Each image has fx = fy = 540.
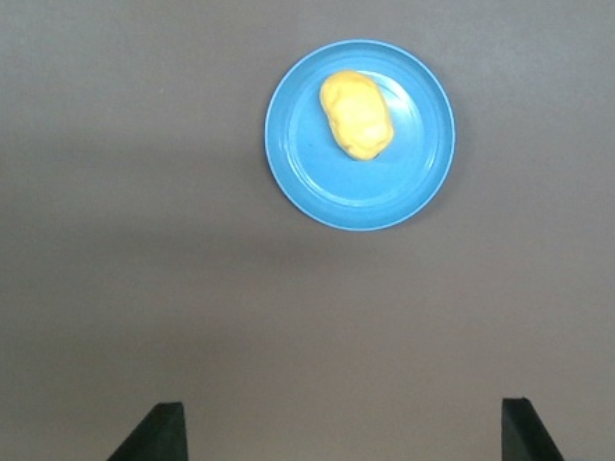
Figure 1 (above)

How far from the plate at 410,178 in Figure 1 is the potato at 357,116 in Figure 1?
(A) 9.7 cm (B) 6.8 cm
(A) 9.7 cm
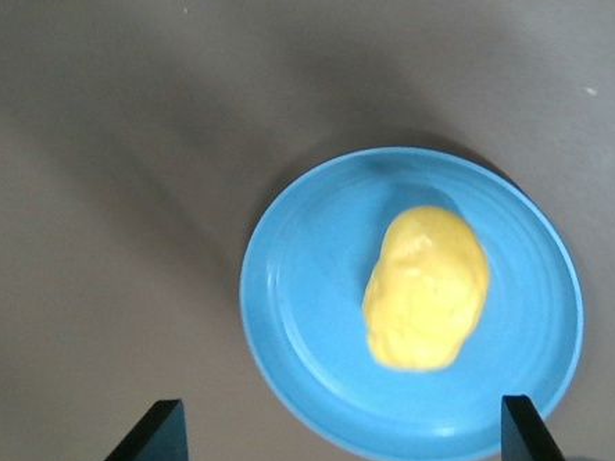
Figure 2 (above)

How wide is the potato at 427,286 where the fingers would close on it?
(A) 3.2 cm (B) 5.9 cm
(B) 5.9 cm
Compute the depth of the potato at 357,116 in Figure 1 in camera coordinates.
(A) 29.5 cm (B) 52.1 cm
(B) 52.1 cm
